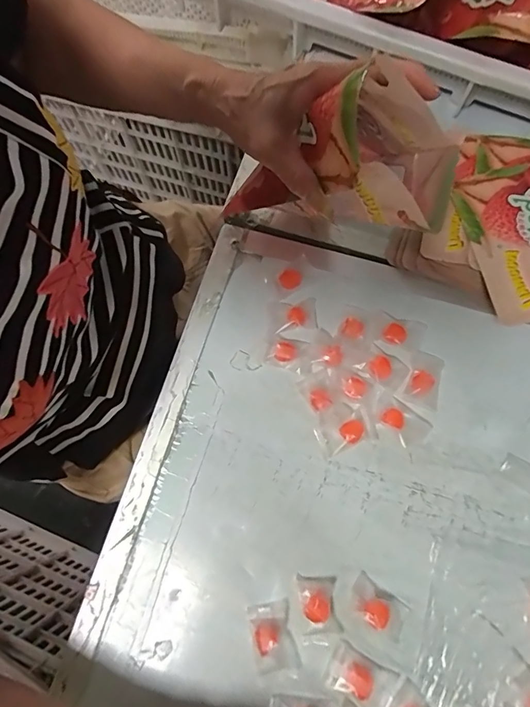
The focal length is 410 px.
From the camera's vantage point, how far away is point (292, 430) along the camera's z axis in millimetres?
385

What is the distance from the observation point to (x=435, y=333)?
0.41 metres

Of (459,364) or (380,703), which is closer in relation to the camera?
(380,703)

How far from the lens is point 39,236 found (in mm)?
249

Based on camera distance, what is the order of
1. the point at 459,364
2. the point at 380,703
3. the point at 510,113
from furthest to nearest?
the point at 510,113 → the point at 459,364 → the point at 380,703

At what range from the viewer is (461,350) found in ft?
1.31

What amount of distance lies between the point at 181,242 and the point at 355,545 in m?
0.41

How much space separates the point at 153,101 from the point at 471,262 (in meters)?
0.32

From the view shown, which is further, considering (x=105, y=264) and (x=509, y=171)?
(x=509, y=171)

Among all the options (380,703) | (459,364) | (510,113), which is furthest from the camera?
(510,113)

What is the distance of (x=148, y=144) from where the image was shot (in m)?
0.90

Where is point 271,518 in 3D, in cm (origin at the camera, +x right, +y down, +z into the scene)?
(0.6, 14.7, 36.8)

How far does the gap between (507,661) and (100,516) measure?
920 millimetres

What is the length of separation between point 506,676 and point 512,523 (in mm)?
118

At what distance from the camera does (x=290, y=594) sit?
1.148ft

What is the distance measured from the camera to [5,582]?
0.74 meters

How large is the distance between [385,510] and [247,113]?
0.34 m

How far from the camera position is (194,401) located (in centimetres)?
39.4

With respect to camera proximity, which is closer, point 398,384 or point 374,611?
point 374,611

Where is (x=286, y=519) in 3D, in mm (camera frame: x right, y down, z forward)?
(19, 148, 368)

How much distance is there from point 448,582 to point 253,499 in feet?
0.59

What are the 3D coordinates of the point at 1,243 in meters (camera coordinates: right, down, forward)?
(-0.144, -0.060, 0.226)

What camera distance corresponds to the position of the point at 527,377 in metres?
0.39
